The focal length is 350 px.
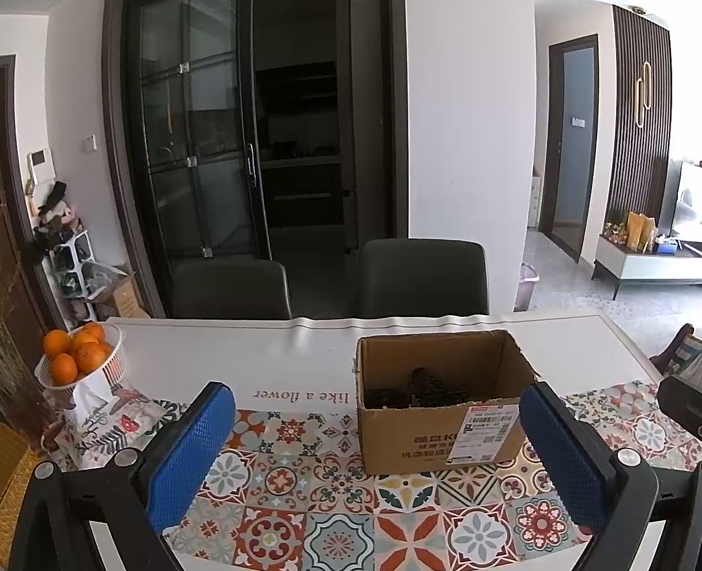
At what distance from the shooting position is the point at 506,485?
40.6cm

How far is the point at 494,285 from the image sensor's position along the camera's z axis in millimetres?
1715

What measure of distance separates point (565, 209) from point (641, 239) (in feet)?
4.95

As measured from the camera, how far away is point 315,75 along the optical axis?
3.05m

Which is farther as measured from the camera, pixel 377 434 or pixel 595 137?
pixel 595 137

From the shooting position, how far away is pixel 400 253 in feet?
3.20

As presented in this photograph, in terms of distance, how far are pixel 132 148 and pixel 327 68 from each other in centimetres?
227.3

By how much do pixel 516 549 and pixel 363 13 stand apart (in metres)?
1.95

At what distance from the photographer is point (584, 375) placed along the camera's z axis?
1.894 ft

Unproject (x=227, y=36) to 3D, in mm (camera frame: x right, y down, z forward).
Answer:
(-628, -1202, 1279)

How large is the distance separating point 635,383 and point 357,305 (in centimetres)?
76.9

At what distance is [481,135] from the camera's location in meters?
1.36

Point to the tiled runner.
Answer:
[342, 512]

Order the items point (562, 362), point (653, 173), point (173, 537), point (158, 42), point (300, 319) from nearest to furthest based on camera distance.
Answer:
point (173, 537) < point (562, 362) < point (300, 319) < point (158, 42) < point (653, 173)

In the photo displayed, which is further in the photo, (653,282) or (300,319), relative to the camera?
(653,282)

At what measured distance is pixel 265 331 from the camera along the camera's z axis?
0.81m

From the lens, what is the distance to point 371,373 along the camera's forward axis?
53.8cm

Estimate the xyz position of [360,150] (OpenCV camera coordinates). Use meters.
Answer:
(0.042, -0.677, 1.641)
